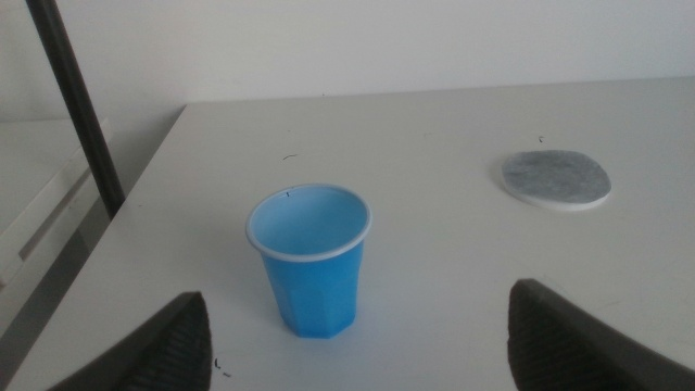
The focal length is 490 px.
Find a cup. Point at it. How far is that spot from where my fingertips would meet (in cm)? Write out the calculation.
Where the fingertips would meet: pixel (363, 323), depth ≈ 11.9 cm
Cup: pixel (310, 223), depth ≈ 33.2 cm
Ahead = object depth - fingertip depth = 33.2 - 11.9 = 21.3 cm
Right of the fingertips ≈ -2.9 cm
Down from the fingertips ≈ -1.2 cm
Total distance = √(ahead² + right² + down²) = √(21.3² + (-2.9)² + (-1.2)²) = 21.5 cm
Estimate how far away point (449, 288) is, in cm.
34.3
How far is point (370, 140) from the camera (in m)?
0.534
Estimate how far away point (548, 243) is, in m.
0.376
